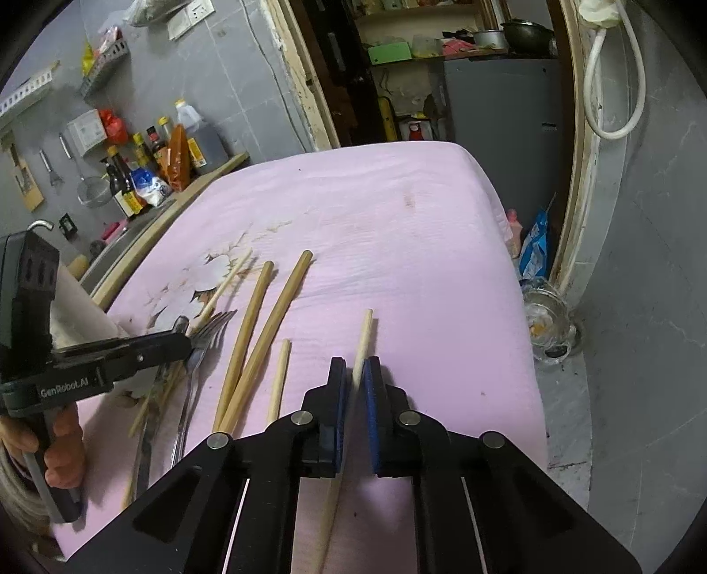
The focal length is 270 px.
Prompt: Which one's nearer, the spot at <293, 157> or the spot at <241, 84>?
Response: The spot at <293, 157> is the nearer one.

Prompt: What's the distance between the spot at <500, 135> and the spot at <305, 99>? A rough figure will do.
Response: Straight line: 703 mm.

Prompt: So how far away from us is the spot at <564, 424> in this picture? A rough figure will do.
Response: Roughly 554 mm from the viewpoint.

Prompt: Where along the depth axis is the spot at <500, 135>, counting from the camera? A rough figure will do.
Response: The camera is 760 mm from the spot at <500, 135>.

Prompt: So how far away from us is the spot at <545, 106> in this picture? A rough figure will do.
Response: Estimated at 607 mm.

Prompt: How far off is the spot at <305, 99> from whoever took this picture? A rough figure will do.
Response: Close to 547 mm.

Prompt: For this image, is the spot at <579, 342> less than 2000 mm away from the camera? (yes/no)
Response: yes

